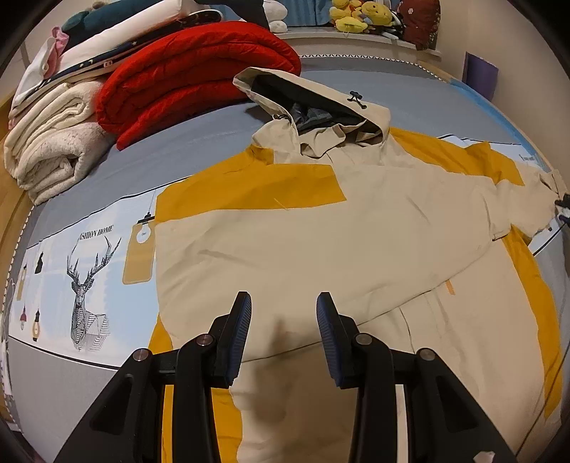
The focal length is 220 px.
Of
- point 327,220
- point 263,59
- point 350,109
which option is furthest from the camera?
point 263,59

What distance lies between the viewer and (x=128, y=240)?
0.297m

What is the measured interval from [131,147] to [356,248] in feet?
2.015

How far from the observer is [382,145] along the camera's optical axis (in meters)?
0.302

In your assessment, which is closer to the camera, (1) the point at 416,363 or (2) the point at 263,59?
(1) the point at 416,363

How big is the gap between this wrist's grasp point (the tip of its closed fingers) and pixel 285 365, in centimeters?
9.6

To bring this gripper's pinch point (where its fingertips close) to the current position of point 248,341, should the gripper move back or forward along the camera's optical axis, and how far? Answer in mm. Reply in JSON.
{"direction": "forward", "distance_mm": 68}

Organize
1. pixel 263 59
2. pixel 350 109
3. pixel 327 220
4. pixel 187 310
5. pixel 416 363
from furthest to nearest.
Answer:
pixel 263 59 > pixel 350 109 > pixel 327 220 > pixel 187 310 > pixel 416 363

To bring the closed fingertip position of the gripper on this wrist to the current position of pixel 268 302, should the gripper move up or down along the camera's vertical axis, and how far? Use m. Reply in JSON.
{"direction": "down", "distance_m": 0.028}

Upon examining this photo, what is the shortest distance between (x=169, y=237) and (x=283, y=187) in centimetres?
15.9

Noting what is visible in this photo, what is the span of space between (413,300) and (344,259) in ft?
0.298

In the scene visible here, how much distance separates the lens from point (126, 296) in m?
0.246

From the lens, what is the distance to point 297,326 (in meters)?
0.202

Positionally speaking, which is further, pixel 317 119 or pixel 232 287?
pixel 317 119

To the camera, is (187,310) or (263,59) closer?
(187,310)

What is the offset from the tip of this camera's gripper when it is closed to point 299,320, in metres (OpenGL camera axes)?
(0.016, -0.042, -0.075)

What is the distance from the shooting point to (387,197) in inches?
10.64

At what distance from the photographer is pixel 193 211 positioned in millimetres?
266

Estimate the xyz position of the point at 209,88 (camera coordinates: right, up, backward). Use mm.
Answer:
(-187, 385, -427)

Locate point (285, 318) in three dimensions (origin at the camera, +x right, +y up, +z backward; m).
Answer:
(0.001, -0.076, -0.207)

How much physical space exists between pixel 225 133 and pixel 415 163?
1.237 feet

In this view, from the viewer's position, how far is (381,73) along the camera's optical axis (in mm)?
605

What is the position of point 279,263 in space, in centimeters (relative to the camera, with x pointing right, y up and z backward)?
(-0.5, -2.3, -24.0)

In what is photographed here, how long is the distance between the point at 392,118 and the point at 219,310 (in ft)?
1.684

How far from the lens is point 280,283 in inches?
9.00

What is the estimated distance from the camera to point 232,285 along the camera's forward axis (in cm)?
23.1

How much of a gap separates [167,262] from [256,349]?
147mm
